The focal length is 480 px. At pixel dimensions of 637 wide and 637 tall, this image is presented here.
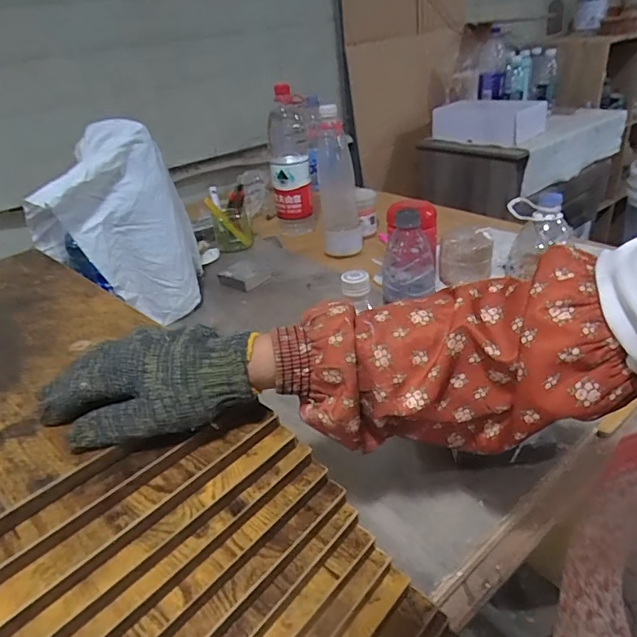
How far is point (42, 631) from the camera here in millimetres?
268

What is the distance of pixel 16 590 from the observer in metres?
0.275

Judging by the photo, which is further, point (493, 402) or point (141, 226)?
point (141, 226)

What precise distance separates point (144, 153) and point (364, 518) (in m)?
0.580

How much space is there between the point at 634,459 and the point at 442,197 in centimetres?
146.2

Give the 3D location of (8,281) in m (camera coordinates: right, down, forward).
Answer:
(-0.387, -0.046, 0.605)

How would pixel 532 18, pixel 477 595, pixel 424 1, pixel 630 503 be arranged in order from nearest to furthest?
pixel 630 503
pixel 477 595
pixel 424 1
pixel 532 18

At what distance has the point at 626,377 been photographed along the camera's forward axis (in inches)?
10.96

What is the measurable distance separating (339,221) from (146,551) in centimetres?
79.5

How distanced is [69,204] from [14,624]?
551 millimetres

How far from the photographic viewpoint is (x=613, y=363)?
0.914ft

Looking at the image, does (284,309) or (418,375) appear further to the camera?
(284,309)

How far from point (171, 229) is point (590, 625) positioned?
71.1 centimetres

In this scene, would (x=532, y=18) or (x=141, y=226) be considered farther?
(x=532, y=18)

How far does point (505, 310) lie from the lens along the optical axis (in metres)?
0.328

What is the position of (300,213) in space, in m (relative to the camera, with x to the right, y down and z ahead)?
(-0.040, -0.238, 1.100)

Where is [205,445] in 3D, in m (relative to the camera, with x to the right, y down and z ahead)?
(-0.083, 0.093, 0.354)

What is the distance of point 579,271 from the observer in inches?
11.63

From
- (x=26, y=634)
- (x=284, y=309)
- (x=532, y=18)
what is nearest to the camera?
(x=26, y=634)

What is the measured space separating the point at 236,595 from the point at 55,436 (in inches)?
6.56

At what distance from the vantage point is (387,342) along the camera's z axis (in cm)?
34.0

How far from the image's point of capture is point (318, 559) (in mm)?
338

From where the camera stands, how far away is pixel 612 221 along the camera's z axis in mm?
2282
